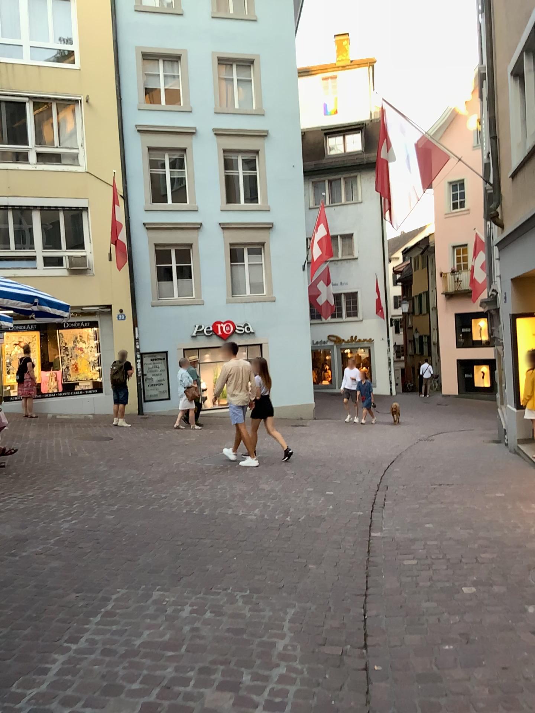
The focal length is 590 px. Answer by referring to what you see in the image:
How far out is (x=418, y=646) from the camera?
2848mm

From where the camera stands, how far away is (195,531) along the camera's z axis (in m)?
4.67

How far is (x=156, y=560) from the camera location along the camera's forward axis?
13.2 feet

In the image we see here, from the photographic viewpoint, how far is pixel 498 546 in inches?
167

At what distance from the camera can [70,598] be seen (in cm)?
337

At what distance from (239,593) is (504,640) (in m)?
1.46

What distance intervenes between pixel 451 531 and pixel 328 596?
1.56 metres

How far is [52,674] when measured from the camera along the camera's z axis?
259 cm

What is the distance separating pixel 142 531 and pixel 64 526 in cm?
65

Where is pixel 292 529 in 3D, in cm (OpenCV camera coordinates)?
(21, 147, 481)

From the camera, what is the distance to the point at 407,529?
4754 millimetres

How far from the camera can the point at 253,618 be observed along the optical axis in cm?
316

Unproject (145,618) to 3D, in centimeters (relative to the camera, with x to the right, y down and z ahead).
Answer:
(-64, 143, 313)

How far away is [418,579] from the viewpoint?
3691 millimetres

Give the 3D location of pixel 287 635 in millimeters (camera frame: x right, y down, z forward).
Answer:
(104, 1443, 2982)
